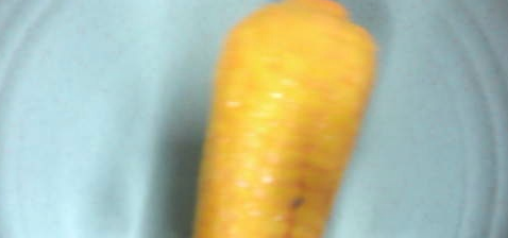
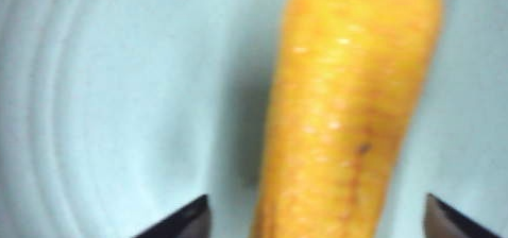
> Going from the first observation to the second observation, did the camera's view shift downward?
Yes
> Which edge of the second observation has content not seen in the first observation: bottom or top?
Bottom
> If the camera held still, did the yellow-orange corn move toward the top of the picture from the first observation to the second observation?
Yes
